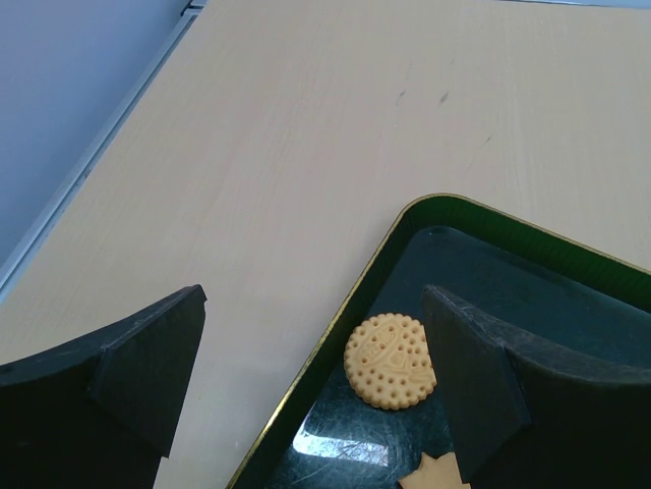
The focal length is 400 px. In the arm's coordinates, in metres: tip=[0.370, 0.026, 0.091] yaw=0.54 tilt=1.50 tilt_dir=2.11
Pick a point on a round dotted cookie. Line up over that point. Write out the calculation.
Round dotted cookie: at (388, 364)
Going straight down, the gripper lands at: (323, 349)
Error right in the image ~ 0.031 m
Error up in the image ~ -0.006 m
Image right, in the arm's axes = (cos(yaw), sin(yaw)) = (cos(0.54), sin(0.54)) = (0.858, 0.514)
Image up, in the arm's axes = (-sin(yaw), cos(yaw)) = (-0.514, 0.858)
Move = error right * image right + error up * image up = 0.031 * (0.858, 0.514) + (-0.006) * (-0.514, 0.858) = (0.030, 0.011) m
Goal = tip + move = (0.370, 0.026) + (0.030, 0.011) = (0.400, 0.037) m
Length of the move = sqrt(0.030**2 + 0.011**2) = 0.032 m
Already lined up (within 0.02 m)? 0.032 >= 0.02, so no
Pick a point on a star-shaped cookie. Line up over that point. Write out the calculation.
Star-shaped cookie: at (434, 473)
Going straight down, the gripper lands at: (323, 349)
Error right in the image ~ 0.047 m
Error up in the image ~ -0.054 m
Image right, in the arm's axes = (cos(yaw), sin(yaw)) = (cos(0.54), sin(0.54)) = (0.858, 0.514)
Image up, in the arm's axes = (-sin(yaw), cos(yaw)) = (-0.514, 0.858)
Move = error right * image right + error up * image up = 0.047 * (0.858, 0.514) + (-0.054) * (-0.514, 0.858) = (0.068, -0.022) m
Goal = tip + move = (0.370, 0.026) + (0.068, -0.022) = (0.438, 0.004) m
Length of the move = sqrt(0.068**2 + (-0.022)**2) = 0.071 m
Already lined up (within 0.02 m)? 0.071 >= 0.02, so no
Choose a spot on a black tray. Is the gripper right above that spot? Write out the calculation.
Black tray: at (541, 282)
Going straight down, the gripper lands at: (323, 349)
Error right in the image ~ 0.125 m
Error up in the image ~ 0.042 m
Image right, in the arm's axes = (cos(yaw), sin(yaw)) = (cos(0.54), sin(0.54)) = (0.858, 0.514)
Image up, in the arm's axes = (-sin(yaw), cos(yaw)) = (-0.514, 0.858)
Move = error right * image right + error up * image up = 0.125 * (0.858, 0.514) + 0.042 * (-0.514, 0.858) = (0.086, 0.100) m
Goal = tip + move = (0.370, 0.026) + (0.086, 0.100) = (0.456, 0.126) m
Length of the move = sqrt(0.086**2 + 0.100**2) = 0.132 m
Lined up (within 0.02 m)? 0.132 >= 0.02, so no
